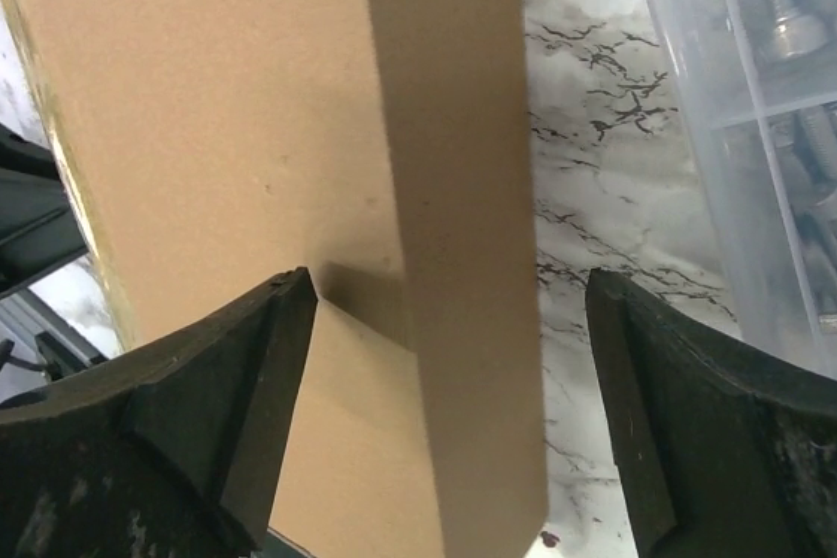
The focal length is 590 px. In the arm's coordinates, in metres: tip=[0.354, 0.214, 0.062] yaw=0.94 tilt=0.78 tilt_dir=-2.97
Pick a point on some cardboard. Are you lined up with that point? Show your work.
Cardboard: pixel (267, 35)
Spot straight below the gripper: (447, 283)
Error right in the picture ≈ -0.036 m
Error up in the picture ≈ 0.061 m
Picture right, in the arm's axes = (cos(yaw), sin(yaw)) = (cos(0.94), sin(0.94)) = (0.590, 0.808)
Picture up, in the arm's axes = (-sin(yaw), cos(yaw)) = (-0.808, 0.590)
Move = error right × picture right + error up × picture up = -0.036 × (0.590, 0.808) + 0.061 × (-0.808, 0.590) = (-0.071, 0.007) m
New position = tip + move = (0.354, 0.214) + (-0.071, 0.007) = (0.283, 0.221) m
Length of the move = √((-0.071)² + 0.007²) = 0.071 m
Lined up (within 0.02 m)? 0.071 ≥ 0.02, so no
